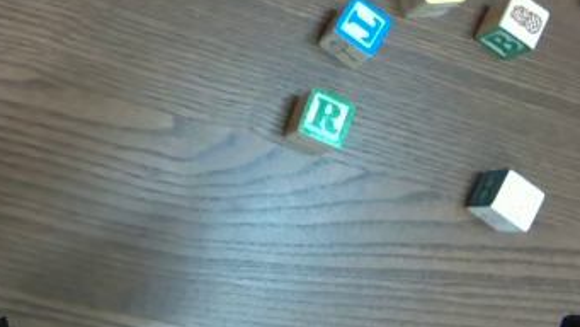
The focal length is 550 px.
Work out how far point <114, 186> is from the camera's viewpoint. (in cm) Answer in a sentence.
By my estimate, point <114, 186> is 32.7 centimetres from the camera.
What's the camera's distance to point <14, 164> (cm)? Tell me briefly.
Point <14, 164> is at a depth of 31.2 centimetres.
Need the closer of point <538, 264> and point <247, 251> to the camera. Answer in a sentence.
When point <538, 264> and point <247, 251> are compared by distance to the camera, the closer is point <247, 251>.
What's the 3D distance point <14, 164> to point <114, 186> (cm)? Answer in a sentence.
Point <114, 186> lies at a distance from point <14, 164> of about 5.9 centimetres.
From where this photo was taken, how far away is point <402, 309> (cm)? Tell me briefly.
In camera coordinates, point <402, 309> has a depth of 37.1 centimetres.
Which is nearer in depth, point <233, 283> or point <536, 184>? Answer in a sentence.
Of point <233, 283> and point <536, 184>, the shallower in depth is point <233, 283>.
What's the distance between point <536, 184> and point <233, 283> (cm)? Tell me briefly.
distance from point <536, 184> to point <233, 283> is roughly 23.0 centimetres
